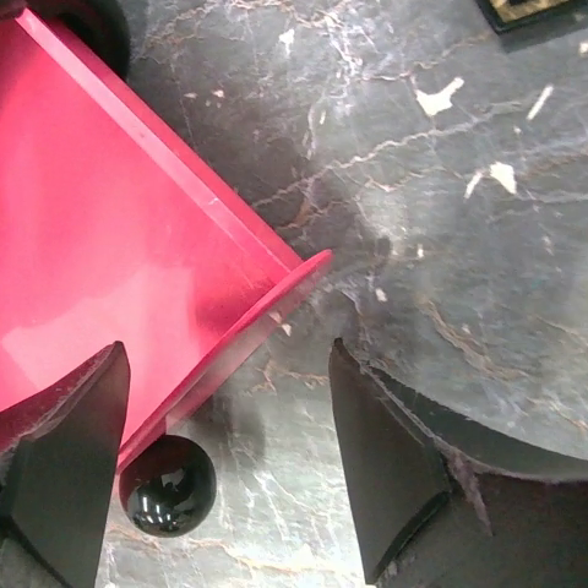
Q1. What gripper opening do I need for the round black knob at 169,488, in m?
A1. 0.029 metres.

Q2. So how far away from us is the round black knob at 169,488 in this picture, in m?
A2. 0.151 metres.

